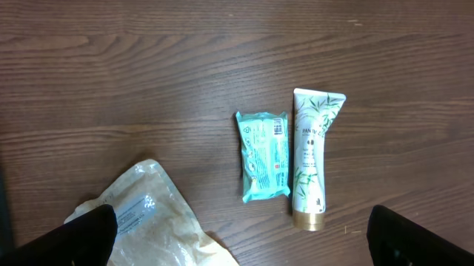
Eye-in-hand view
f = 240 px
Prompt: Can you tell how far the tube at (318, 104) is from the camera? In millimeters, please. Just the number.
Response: 359

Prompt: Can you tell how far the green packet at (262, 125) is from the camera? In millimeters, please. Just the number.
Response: 346

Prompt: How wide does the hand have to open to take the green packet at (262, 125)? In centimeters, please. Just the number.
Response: 6.9

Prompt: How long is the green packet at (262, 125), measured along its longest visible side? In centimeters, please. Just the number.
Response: 12.5

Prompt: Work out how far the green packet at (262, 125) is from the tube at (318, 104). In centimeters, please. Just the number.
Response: 9.2

